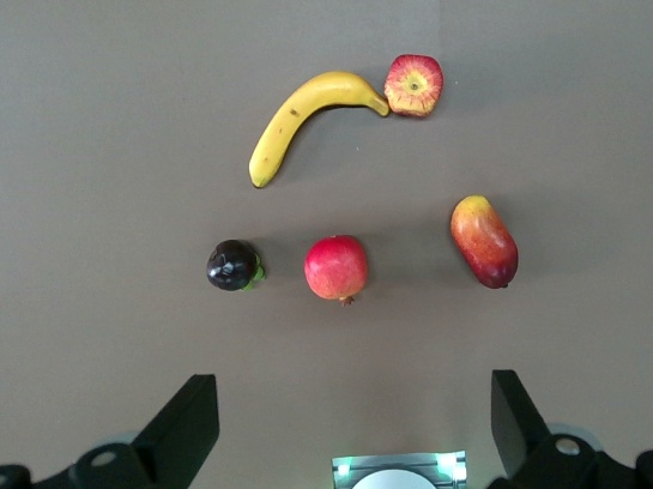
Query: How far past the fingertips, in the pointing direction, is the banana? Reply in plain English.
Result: Close to 37.8cm.
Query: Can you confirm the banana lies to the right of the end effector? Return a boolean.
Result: false
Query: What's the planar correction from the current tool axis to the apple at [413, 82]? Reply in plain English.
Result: It's 3.9cm to the right and 16.6cm up in the gripper's frame.
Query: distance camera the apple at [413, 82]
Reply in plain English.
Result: About 50.0cm.
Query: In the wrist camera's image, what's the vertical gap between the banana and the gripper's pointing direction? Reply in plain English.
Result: Should be 16.4cm up.
